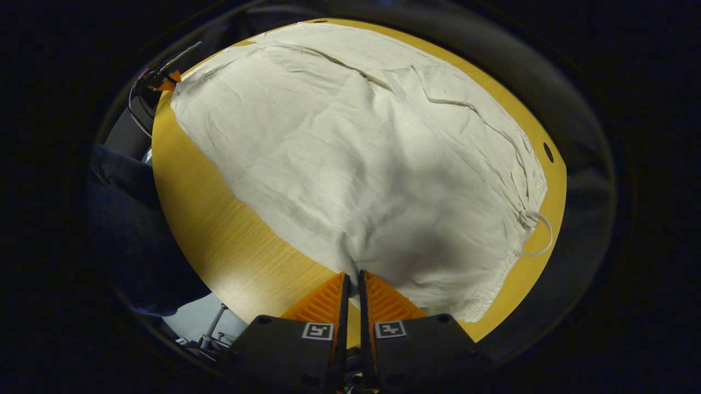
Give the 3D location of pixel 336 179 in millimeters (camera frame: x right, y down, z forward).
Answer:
(-12, -20, 135)

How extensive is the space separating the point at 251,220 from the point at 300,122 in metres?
0.112

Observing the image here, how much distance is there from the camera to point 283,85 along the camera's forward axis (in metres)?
0.150

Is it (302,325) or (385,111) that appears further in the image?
(385,111)

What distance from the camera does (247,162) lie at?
0.142 meters

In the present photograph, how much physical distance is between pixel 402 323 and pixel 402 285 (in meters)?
0.069

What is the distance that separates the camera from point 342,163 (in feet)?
0.450

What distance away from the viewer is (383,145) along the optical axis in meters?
0.139

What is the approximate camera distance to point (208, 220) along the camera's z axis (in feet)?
0.449

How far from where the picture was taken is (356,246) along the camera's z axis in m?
0.129

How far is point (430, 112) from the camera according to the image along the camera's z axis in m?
0.149

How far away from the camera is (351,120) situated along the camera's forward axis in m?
0.144

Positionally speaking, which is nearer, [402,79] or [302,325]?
[302,325]

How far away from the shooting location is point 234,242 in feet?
0.443

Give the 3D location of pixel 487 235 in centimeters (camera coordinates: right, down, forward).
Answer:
(12.8, 3.7, 12.7)

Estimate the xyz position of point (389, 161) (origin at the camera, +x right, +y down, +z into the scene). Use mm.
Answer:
(30, -37, 136)

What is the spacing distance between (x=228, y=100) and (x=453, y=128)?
11.03 inches

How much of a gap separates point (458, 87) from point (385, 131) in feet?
0.547

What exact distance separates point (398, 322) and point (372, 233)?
3.08 inches

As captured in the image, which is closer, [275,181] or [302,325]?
[302,325]

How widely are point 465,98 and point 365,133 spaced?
0.168 m
